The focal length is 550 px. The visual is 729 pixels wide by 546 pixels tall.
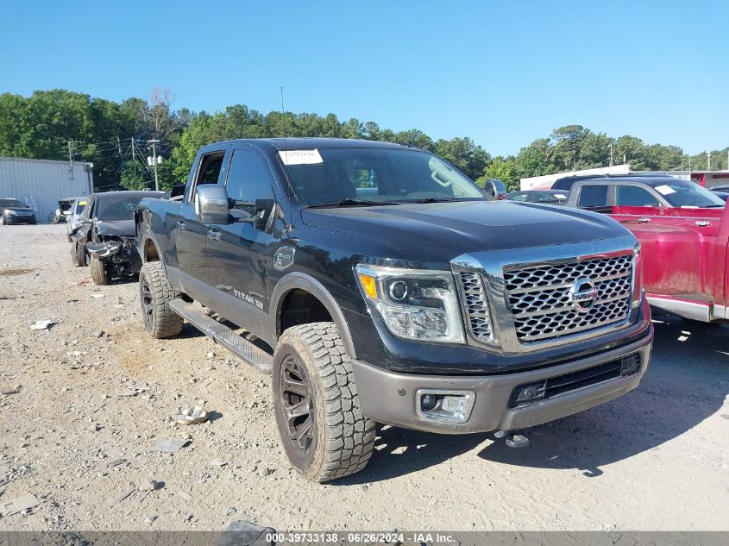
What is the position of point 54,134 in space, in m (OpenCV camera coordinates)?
(-38.93, -17.46, 69.62)

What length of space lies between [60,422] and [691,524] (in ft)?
13.2

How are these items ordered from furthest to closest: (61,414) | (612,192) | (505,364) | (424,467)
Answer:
(612,192)
(61,414)
(424,467)
(505,364)

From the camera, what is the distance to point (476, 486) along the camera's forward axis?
3080mm

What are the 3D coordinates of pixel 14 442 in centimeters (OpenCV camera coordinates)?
(-232, 112, 367)

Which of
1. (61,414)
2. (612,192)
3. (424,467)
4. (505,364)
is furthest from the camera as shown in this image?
(612,192)

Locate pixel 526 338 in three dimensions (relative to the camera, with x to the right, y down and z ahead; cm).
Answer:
(77, 31, 262)

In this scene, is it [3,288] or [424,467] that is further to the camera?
[3,288]

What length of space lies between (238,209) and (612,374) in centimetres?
267

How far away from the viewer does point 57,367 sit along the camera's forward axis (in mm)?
5246

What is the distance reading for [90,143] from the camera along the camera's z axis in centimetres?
7181

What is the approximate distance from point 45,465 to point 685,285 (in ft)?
16.4

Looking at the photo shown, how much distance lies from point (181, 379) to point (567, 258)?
3587 mm

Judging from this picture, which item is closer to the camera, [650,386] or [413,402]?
[413,402]

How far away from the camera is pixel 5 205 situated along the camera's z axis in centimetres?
3612

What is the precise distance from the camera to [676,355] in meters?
5.31

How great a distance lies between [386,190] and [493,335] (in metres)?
1.70

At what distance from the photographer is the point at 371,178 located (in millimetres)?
3973

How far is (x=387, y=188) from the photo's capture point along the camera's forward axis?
3.97 metres

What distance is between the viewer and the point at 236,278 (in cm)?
408

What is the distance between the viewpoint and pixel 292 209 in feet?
11.4

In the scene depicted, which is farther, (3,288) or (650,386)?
(3,288)

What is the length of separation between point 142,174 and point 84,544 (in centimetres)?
7727
